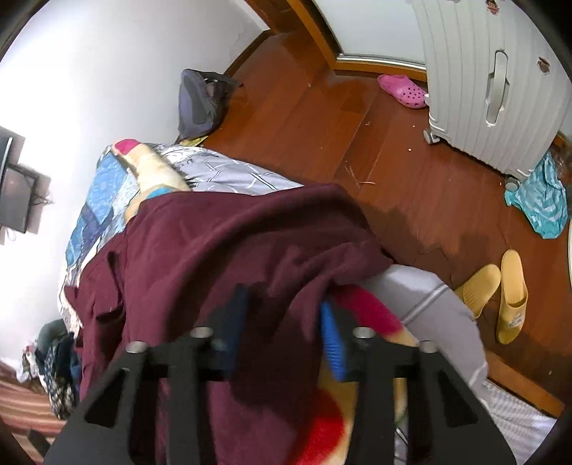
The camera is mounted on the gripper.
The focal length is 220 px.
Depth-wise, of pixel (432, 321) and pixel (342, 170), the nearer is pixel (432, 321).
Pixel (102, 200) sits 543 millimetres from the camera.
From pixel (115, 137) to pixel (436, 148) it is 1666 millimetres.
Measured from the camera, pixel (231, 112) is 1181 millimetres away.
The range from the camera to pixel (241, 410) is 78 millimetres.
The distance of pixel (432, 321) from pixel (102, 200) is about 822 millimetres.
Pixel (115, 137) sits 1026 millimetres from the camera.
